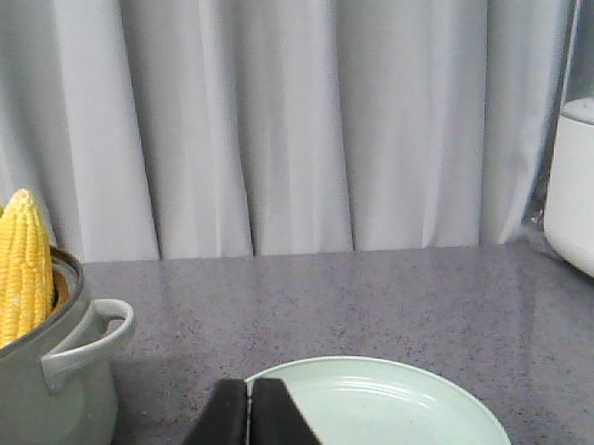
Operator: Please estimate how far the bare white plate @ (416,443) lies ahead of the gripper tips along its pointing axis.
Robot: 23.4 cm.
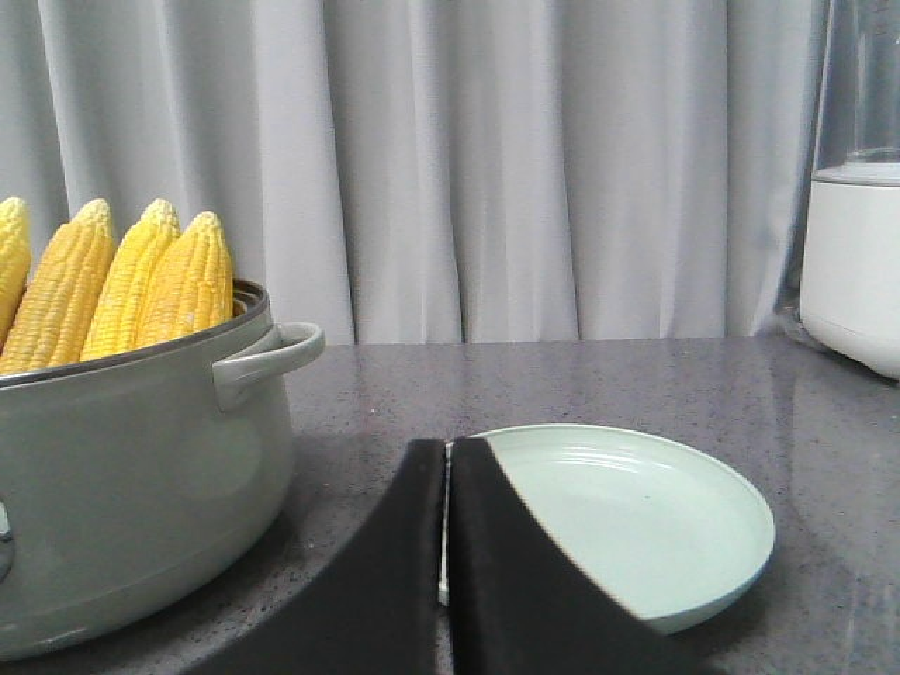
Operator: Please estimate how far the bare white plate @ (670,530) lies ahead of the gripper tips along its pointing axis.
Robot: 20.0 cm.
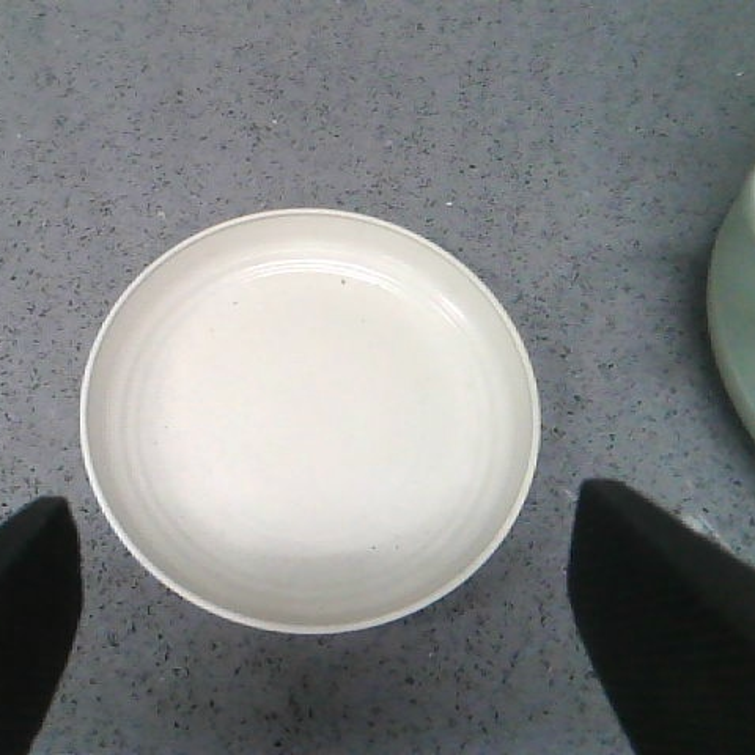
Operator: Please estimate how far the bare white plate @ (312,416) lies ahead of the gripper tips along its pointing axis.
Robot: 21.0 cm.
